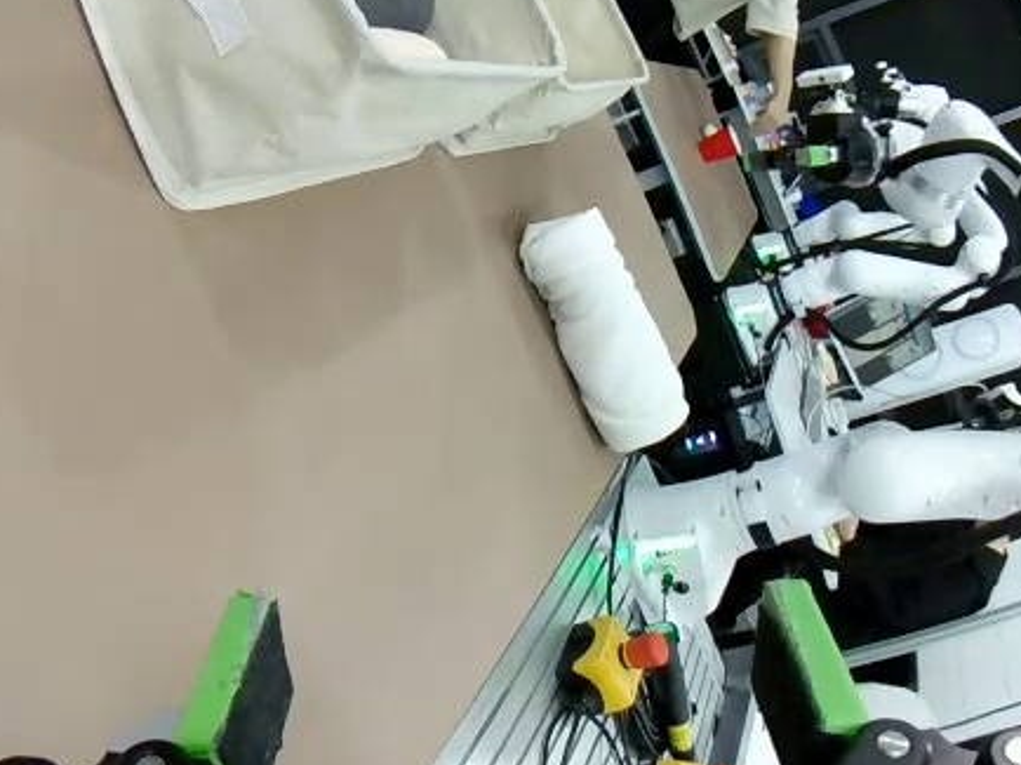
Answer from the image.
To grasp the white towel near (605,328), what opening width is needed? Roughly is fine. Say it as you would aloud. Eighty-one millimetres
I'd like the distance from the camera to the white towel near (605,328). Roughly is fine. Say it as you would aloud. Seven hundred eleven millimetres
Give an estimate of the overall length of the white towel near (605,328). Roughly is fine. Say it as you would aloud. Two hundred eleven millimetres
